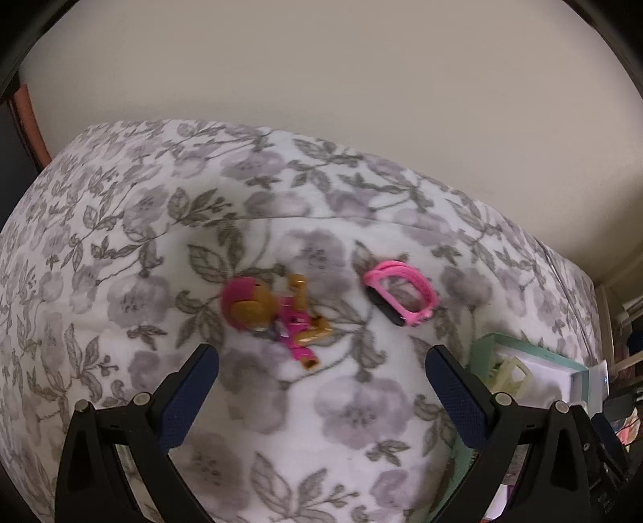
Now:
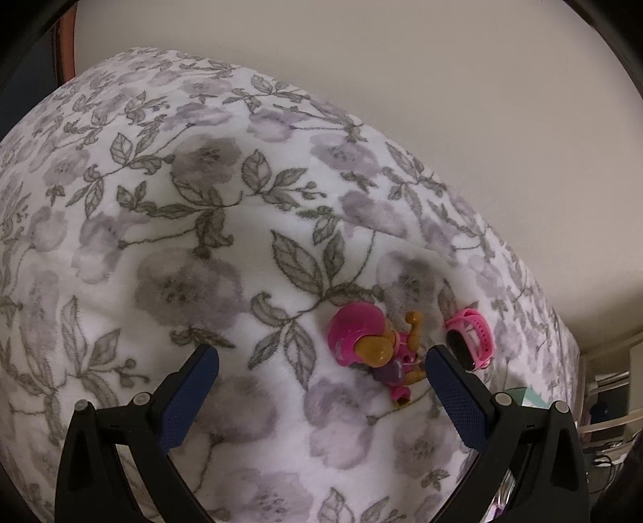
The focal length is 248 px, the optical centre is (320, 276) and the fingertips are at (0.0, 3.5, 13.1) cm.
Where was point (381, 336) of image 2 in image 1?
[249, 300]
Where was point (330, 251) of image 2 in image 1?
[232, 246]
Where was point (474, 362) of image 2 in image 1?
[402, 316]
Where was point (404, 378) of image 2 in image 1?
[293, 338]
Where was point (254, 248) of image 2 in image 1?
[177, 261]
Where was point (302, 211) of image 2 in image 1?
[207, 222]
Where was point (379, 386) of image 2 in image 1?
[287, 351]
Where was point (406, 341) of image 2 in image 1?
[291, 303]
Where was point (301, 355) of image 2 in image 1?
[212, 332]
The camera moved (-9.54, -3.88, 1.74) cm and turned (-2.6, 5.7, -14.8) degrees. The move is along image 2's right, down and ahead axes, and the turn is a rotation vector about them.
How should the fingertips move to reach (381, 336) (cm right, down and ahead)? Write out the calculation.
In image 1: (249, 300)
Lens distortion: small
Without the rotation = (249, 300) rotated by (2.6, -5.7, 14.8) degrees = (219, 267)
Shift in x = 219 - 381 = -162 px
Pixels from centre = 219 - 320 = -101 px
Depth = (focal length · move right - pixels from centre · move ahead) / shift = (248 · (-9.54) - (-101) · 1.74) / (-162) = (-2365.92 - (-175.74)) / (-162) = -2190.18 / (-162) = 13.5 cm
Right of the camera ≈ 3.5 cm
Down from the camera ≈ 3.4 cm
Offset = (right, down, depth) - fingertips = (3.5, 3.4, 13.5) - (0.0, 3.5, 13.1) = (3.5, -0.1, 0.4) cm
Between the fingers? maybe
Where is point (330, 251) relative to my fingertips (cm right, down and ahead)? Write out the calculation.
In image 1: (232, 246)
Lens distortion: small
Without the rotation = (232, 246) rotated by (2.6, -5.7, 14.8) degrees = (215, 207)
Shift in x = 215 - 330 = -115 px
Pixels from centre = 215 - 320 = -105 px
Depth = (focal length · move right - pixels from centre · move ahead) / shift = (248 · (-9.54) - (-105) · 1.74) / (-115) = (-2365.92 - (-182.7)) / (-115) = -2183.22 / (-115) = 19.0 cm
Right of the camera = (x - centre x) · depth / focal length = (330 - 320) · 19.0 / 248 = 0.8 cm
Down from the camera = (y - centre y) · depth / focal length = (251 - 276) · 19.0 / 248 = -1.9 cm
Offset = (right, down, depth) - fingertips = (0.8, -1.9, 19.0) - (0.0, 3.5, 13.1) = (0.8, -5.4, 5.9) cm
Between the fingers? no
